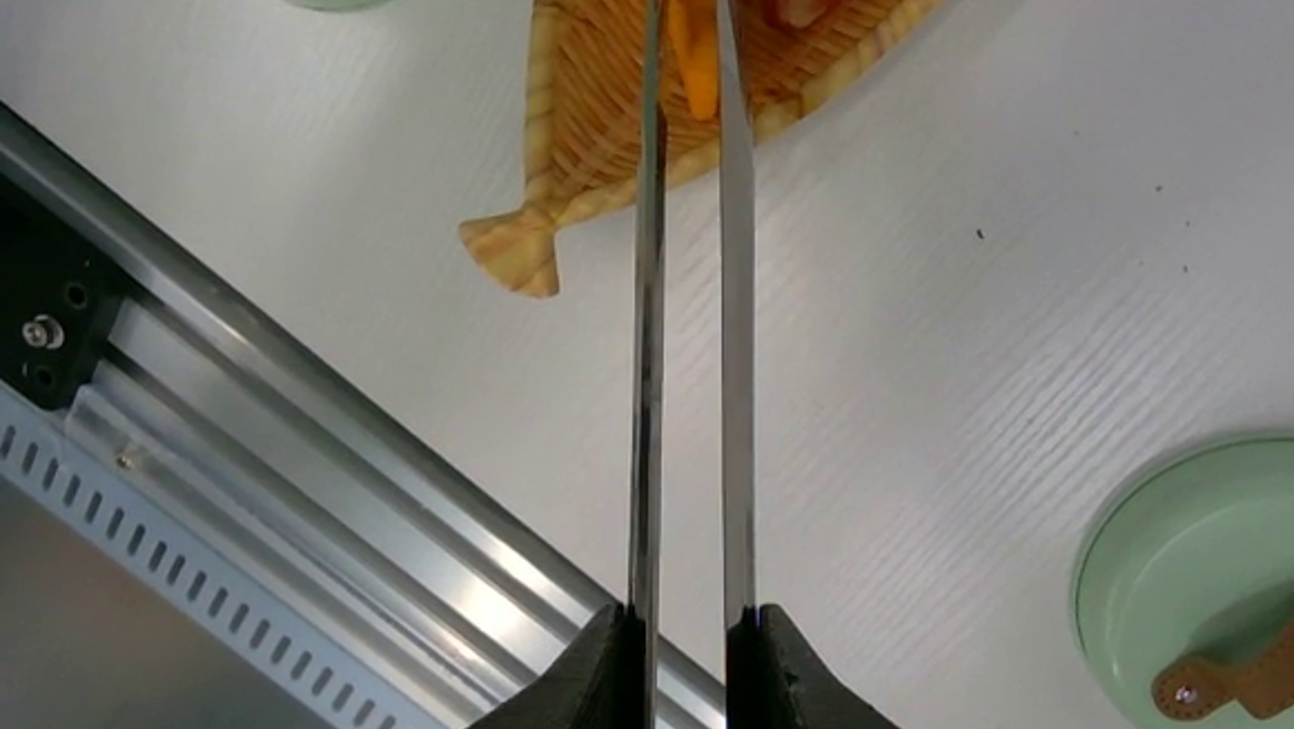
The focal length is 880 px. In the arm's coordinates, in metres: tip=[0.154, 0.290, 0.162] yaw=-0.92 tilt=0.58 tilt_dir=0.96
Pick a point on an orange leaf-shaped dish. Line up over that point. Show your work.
Orange leaf-shaped dish: pixel (586, 25)
Spot straight below the gripper: (788, 415)
Error right in the image ≈ -0.054 m
Error up in the image ≈ 0.112 m
Image right, in the arm's axes = (cos(yaw), sin(yaw)) = (cos(-0.92), sin(-0.92)) = (0.606, -0.796)
Image up, in the arm's axes = (-sin(yaw), cos(yaw)) = (0.796, 0.606)
Move = error right · image right + error up · image up = -0.054 · (0.606, -0.796) + 0.112 · (0.796, 0.606) = (0.056, 0.111) m
Goal = tip + move = (0.154, 0.290) + (0.056, 0.111) = (0.210, 0.401) m
Distance to move = √(0.056² + 0.111²) = 0.124 m
Lined up to begin with (within 0.02 m)? 0.124 ≥ 0.02, so no
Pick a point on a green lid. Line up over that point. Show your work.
Green lid: pixel (1219, 545)
Spot straight below the gripper: (788, 415)
Error right in the image ≈ 0.130 m
Error up in the image ≈ -0.026 m
Image right, in the arm's axes = (cos(yaw), sin(yaw)) = (cos(-0.92), sin(-0.92)) = (0.606, -0.796)
Image up, in the arm's axes = (-sin(yaw), cos(yaw)) = (0.796, 0.606)
Move = error right · image right + error up · image up = 0.130 · (0.606, -0.796) + (-0.026) · (0.796, 0.606) = (0.058, -0.119) m
Goal = tip + move = (0.154, 0.290) + (0.058, -0.119) = (0.212, 0.171) m
Distance to move = √(0.058² + (-0.119)²) = 0.132 m
Lined up to begin with (within 0.02 m)? 0.132 ≥ 0.02, so no
